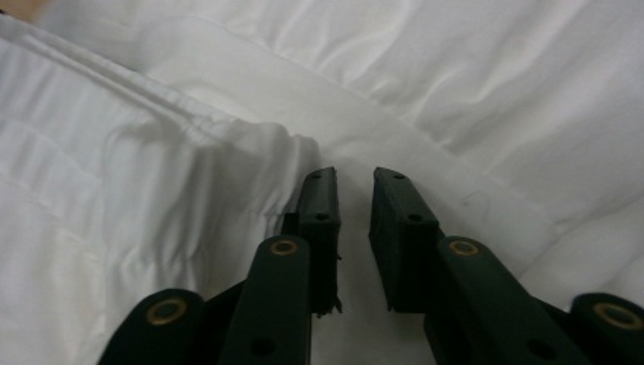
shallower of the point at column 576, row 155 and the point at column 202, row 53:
the point at column 576, row 155
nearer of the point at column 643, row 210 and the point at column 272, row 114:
the point at column 643, row 210
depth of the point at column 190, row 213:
10 centimeters
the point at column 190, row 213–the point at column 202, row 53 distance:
11 centimeters
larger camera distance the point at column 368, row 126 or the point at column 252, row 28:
the point at column 252, row 28
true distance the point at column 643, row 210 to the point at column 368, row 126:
10 centimeters
